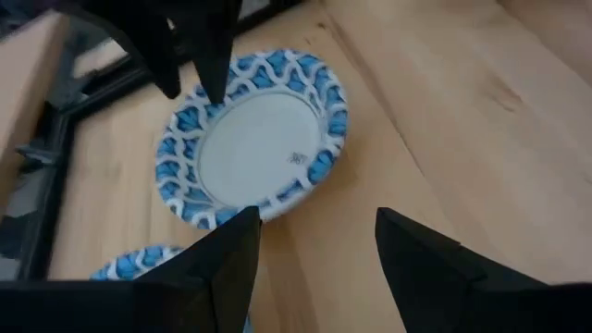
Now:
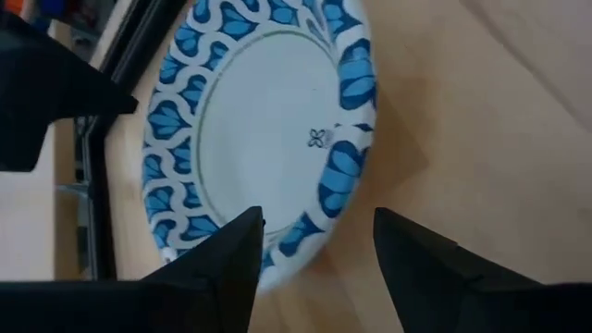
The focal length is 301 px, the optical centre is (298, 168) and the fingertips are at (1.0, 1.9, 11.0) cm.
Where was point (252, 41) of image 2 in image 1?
[267, 92]
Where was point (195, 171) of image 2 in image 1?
[196, 160]
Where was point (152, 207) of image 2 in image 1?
[164, 171]
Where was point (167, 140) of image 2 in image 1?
[185, 132]
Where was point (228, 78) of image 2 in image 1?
[240, 109]
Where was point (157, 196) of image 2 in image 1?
[169, 166]
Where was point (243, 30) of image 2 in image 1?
[264, 84]
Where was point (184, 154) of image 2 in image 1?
[192, 146]
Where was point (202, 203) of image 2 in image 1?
[197, 181]
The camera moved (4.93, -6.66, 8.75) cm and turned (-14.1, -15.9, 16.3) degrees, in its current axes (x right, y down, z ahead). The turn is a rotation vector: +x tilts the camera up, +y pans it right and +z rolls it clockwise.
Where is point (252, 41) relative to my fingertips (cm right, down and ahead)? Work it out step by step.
Same point in image 1: (267, 92)
Lens distortion: small
Corrected for the turn = (267, 92) rotated by (14.1, 15.9, -16.3) degrees = (318, 8)
Disparity in x = 318 - 252 = 66 px
Pixels from centre = 318 - 298 = 20 px
Depth = (focal length * move right - pixels from centre * move ahead) / disparity = (301 * 4.93 - 20 * 8.75) / 66 = (1483.93 - 175) / 66 = 1308.93 / 66 = 19.8 cm
Right of the camera = (x - centre x) * depth / focal length = (252 - 298) * 19.8 / 301 = -3.0 cm
Down from the camera = (y - centre y) * depth / focal length = (41 - 168) * 19.8 / 301 = -8.4 cm
From the fingertips = (right, down, depth) - fingertips = (-3.0, -8.4, 19.8) - (1.0, 1.9, 11.0) = (-4.0, -10.3, 8.8) cm
Between the fingers? no
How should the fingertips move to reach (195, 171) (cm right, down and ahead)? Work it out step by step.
Same point in image 1: (196, 160)
Lens distortion: small
Corrected for the turn = (196, 160) rotated by (14.1, 15.9, -16.3) degrees = (272, 104)
Disparity in x = 272 - 195 = 77 px
Pixels from centre = 272 - 298 = -26 px
Depth = (focal length * move right - pixels from centre * move ahead) / disparity = (301 * 4.93 - (-26) * 8.75) / 77 = (1483.93 - (-227.5)) / 77 = 1711.43 / 77 = 22.2 cm
Right of the camera = (x - centre x) * depth / focal length = (195 - 298) * 22.2 / 301 = -7.6 cm
Down from the camera = (y - centre y) * depth / focal length = (171 - 168) * 22.2 / 301 = 0.2 cm
From the fingertips = (right, down, depth) - fingertips = (-7.6, 0.2, 22.2) - (1.0, 1.9, 11.0) = (-8.6, -1.7, 11.2) cm
Between the fingers? no
